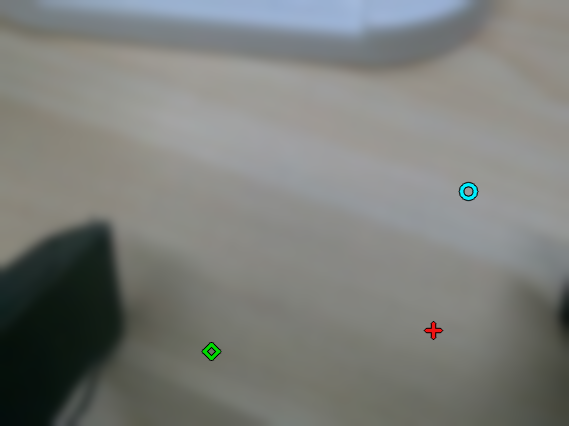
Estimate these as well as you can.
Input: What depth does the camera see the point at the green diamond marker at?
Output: Around 9.6 cm.
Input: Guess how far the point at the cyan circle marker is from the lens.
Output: Around 11.0 cm.
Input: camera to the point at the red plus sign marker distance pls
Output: Around 9.6 cm.
